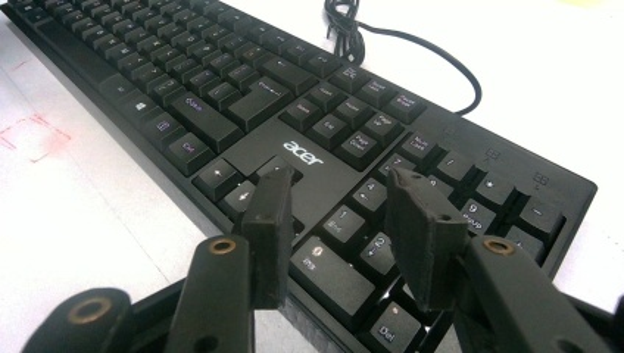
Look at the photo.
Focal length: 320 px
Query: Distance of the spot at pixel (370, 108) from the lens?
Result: Roughly 6.7 in from the viewpoint.
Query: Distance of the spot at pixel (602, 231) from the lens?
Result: Roughly 5.9 in from the viewpoint.
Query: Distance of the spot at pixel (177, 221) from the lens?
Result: Roughly 6.1 in from the viewpoint.
